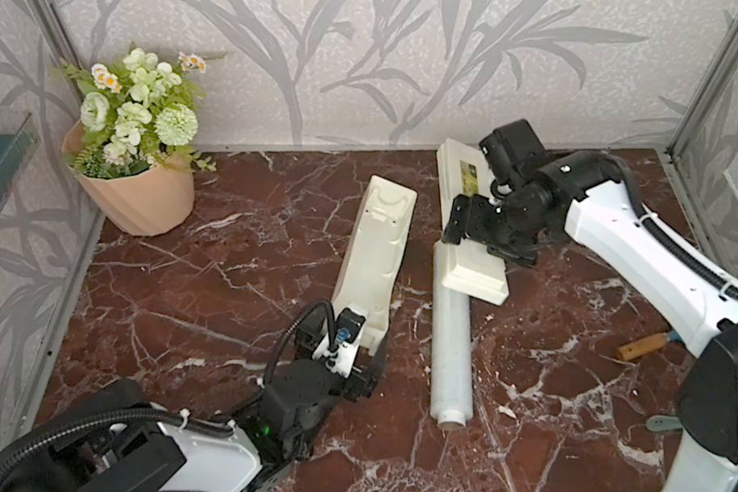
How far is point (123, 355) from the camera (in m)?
0.950
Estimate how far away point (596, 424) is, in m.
0.874
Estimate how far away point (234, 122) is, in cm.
123.1
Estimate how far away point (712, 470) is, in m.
0.549
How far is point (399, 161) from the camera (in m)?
1.221
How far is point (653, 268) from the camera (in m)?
0.529
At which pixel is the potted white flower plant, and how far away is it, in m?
(130, 140), 0.879 m
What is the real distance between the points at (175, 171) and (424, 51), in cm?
49.9
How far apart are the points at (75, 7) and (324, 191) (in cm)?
54.1
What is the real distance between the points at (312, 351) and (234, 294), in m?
0.302
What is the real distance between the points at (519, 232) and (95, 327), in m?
0.703
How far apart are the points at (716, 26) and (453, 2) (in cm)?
47.7
